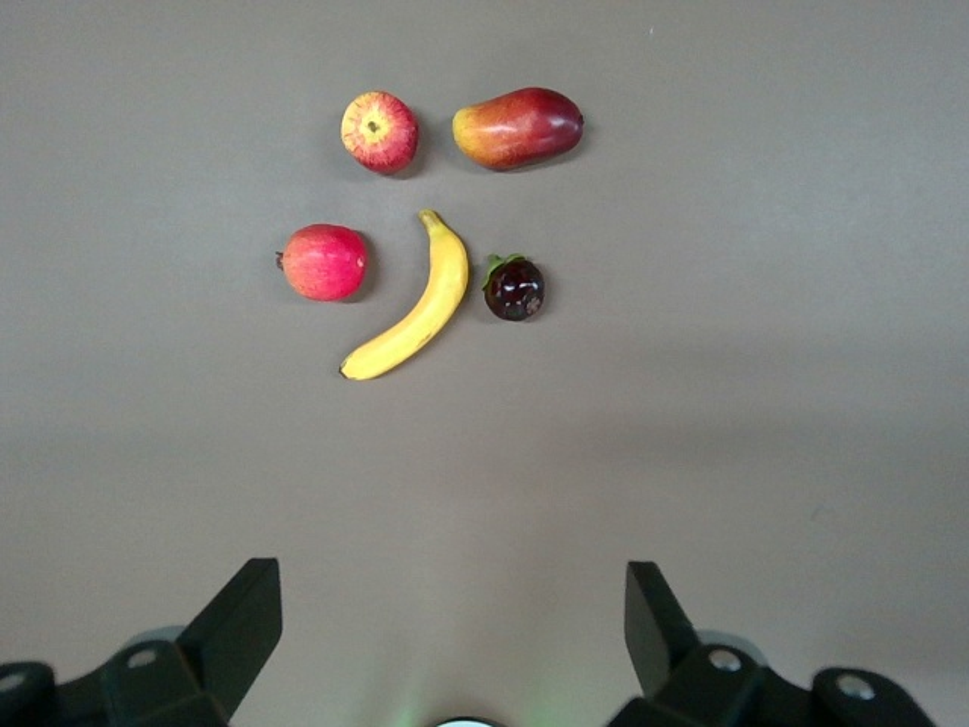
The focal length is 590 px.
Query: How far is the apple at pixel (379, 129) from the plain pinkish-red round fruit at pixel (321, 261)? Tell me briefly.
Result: That's roughly 131 mm.
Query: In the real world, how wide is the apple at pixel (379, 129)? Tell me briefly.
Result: Approximately 72 mm.
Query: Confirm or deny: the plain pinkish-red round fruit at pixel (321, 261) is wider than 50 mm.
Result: Yes
